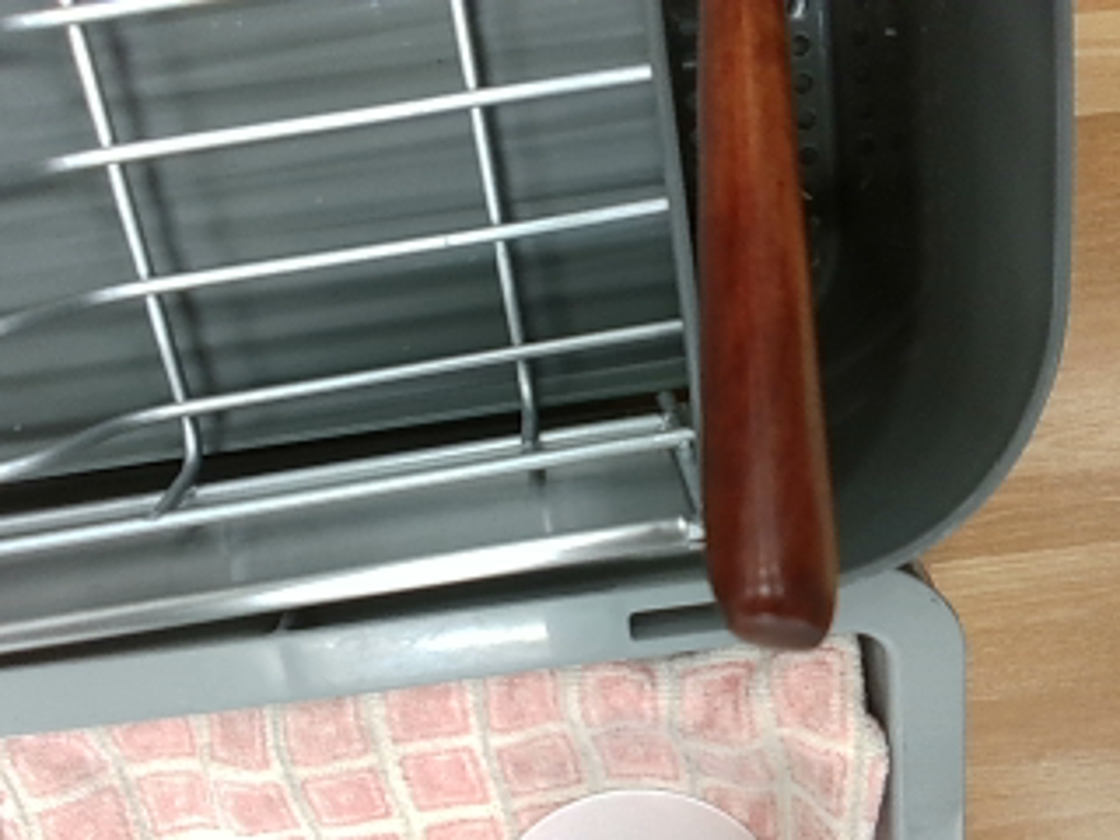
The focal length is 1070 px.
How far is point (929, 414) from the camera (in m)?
0.186
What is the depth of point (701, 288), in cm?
10.5
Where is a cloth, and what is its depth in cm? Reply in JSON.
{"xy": [768, 736], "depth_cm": 23.1}
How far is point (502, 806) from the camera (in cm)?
25.3
